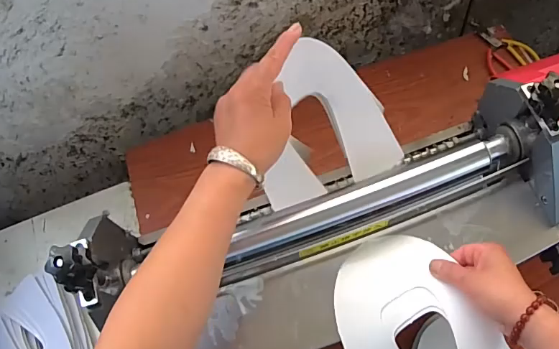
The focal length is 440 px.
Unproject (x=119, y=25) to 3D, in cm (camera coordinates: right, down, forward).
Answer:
(-26.4, -23.8, 65.9)

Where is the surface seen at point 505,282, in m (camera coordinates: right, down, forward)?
(0.206, 0.102, 0.359)

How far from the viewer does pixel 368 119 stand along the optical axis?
494mm

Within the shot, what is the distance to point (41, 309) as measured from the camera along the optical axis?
0.661 meters

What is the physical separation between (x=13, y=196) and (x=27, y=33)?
50.9cm

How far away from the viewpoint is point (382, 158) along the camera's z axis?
0.502 m

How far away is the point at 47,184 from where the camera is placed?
95.1 cm

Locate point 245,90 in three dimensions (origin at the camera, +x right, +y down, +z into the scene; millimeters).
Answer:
(-32, -77, 402)

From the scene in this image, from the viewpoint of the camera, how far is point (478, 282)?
0.376 metres

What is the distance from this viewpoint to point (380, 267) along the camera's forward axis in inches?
17.85

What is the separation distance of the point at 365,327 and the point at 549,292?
0.384 metres

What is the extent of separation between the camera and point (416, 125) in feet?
2.462

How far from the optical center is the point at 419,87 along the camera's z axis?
0.779 m

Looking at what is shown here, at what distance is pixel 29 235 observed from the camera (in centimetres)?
75.7
